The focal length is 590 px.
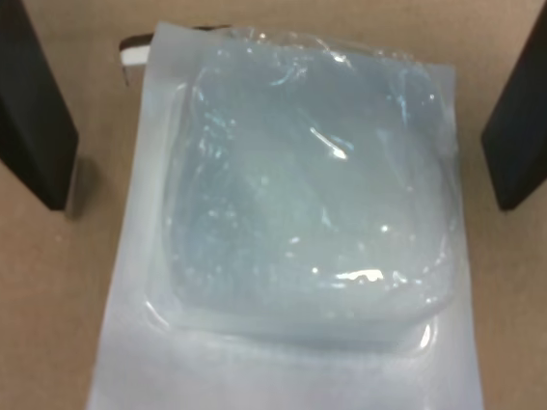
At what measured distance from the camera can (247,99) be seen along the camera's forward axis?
110 millimetres

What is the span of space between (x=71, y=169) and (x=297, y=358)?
5.6 cm

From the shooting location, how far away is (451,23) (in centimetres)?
15.7

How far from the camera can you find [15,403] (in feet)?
0.338

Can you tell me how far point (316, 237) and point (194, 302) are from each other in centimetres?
2.4

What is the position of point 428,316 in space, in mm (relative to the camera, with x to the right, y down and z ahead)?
(29, 21, 114)

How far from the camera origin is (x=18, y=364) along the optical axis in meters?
0.106

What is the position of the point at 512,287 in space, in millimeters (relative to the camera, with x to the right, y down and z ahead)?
(51, 17, 129)

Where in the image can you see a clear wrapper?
(308, 211)

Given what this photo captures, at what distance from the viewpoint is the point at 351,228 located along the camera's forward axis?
10.7 cm

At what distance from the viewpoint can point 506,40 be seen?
15.8cm

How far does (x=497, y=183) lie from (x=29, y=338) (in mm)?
95

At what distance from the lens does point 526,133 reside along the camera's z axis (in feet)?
0.352

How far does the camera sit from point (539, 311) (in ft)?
0.419
